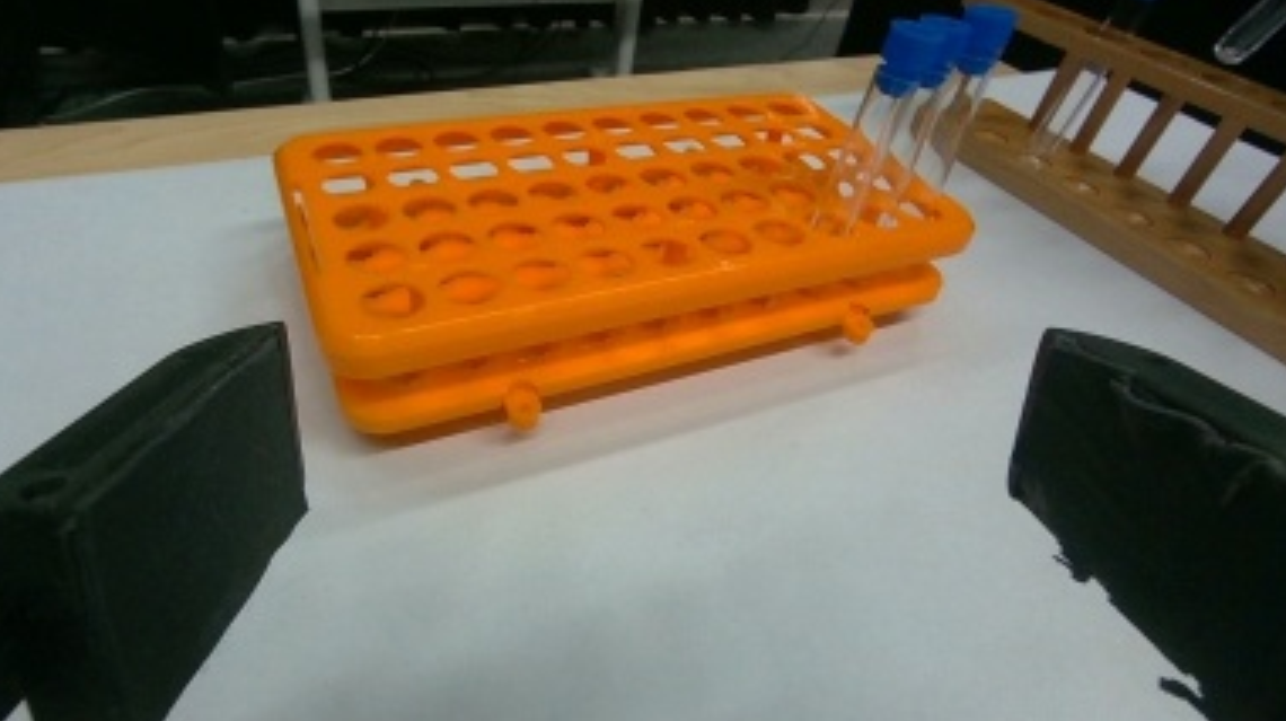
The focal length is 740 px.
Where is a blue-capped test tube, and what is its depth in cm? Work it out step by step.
Position in the image: (868, 170)
Edge pixels: (842, 231), (926, 27)
Size in pixels = sqrt((926 - 842)^2 + (231 - 27)^2) = 221 px
True size: about 7.2 cm
Depth = focal length * true size / size in pixels = 740 * 7.2 / 221 = 24.1 cm
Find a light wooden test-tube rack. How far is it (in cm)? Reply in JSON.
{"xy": [1196, 252], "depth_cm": 35.4}
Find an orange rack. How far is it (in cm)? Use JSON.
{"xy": [546, 255], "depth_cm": 23.4}
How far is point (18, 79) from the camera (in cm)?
148.9
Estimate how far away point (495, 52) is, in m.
2.08
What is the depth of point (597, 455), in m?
0.24
